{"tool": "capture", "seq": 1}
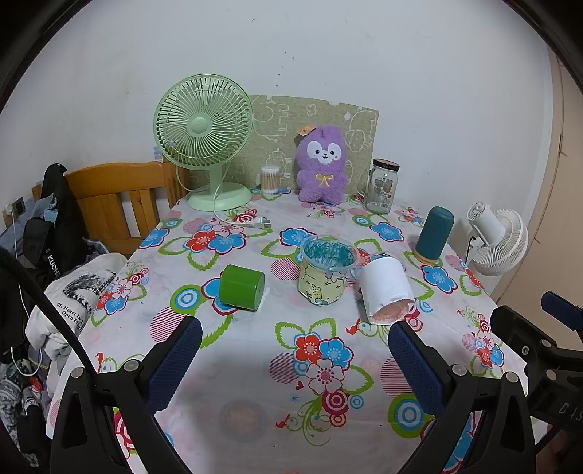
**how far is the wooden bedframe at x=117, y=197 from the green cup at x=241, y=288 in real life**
roughly 72.5 centimetres

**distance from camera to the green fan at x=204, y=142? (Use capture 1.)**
About 39.3 centimetres.

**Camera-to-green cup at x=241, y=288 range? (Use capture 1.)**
The depth is 26.1 centimetres.

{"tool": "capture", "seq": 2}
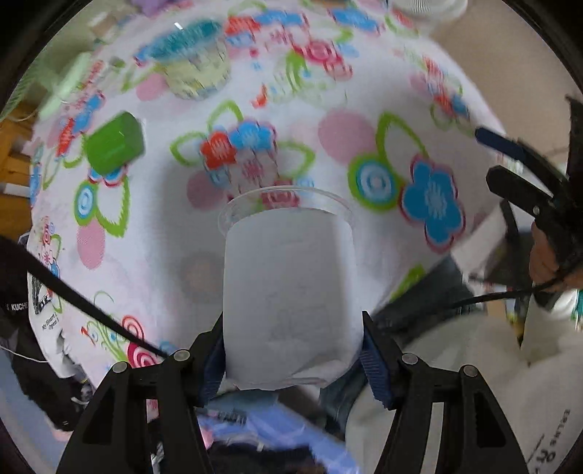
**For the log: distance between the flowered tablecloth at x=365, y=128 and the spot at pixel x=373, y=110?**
That's roughly 2.7 centimetres.

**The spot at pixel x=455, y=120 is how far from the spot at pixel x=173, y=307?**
Roughly 37.3 centimetres in a straight line.

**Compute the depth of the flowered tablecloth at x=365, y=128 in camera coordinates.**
17.9 centimetres or so.

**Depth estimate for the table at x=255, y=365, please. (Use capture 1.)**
The table at x=255, y=365 sits about 22.2 centimetres away.

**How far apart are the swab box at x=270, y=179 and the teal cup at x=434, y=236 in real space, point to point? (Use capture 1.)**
The distance is about 44.7 centimetres.

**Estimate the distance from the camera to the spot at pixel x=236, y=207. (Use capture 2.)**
It's 17.6 centimetres away.

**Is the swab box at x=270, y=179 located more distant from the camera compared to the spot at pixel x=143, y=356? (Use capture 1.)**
yep

